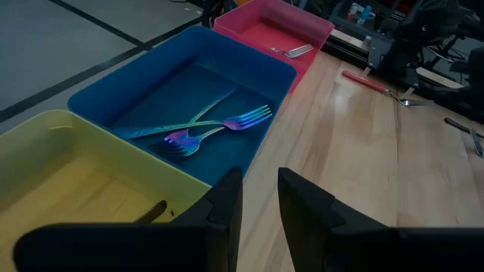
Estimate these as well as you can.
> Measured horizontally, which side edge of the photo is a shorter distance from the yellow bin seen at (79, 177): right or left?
Left.
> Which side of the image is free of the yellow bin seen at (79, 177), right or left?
Right.
